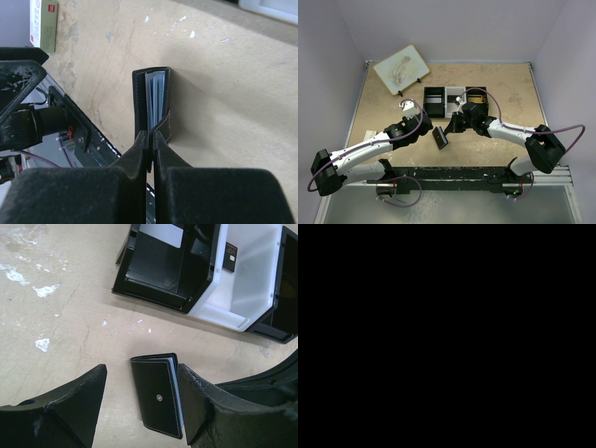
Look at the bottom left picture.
In this image, the depth of the card holder near (156,394) is roughly 23.8cm.
Laterally, the dark credit card near (229,257) lies away from the gripper tips by 16.3cm to the right.
Compared with the jaws, the pale card near (160,233) is off to the right.
Lining my fingers up with the card holder near (156,394) takes a sideways move of 1.5cm to the right.
The range from the camera to the dark credit card near (229,257) is 35.3cm.
